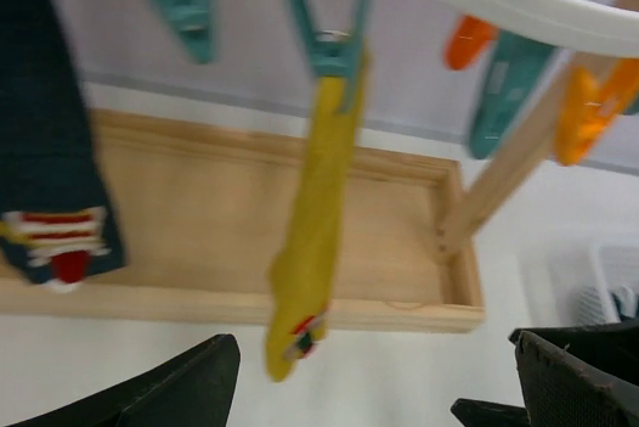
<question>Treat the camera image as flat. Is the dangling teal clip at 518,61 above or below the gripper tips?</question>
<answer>In the camera image, the dangling teal clip at 518,61 is above the gripper tips.</answer>
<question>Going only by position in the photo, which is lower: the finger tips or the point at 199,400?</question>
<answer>The point at 199,400 is lower in the photo.</answer>
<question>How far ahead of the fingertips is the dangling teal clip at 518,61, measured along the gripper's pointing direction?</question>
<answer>Something like 8.9 centimeters.</answer>
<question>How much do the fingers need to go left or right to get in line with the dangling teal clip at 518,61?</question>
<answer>My estimate is 5.2 centimeters right.</answer>
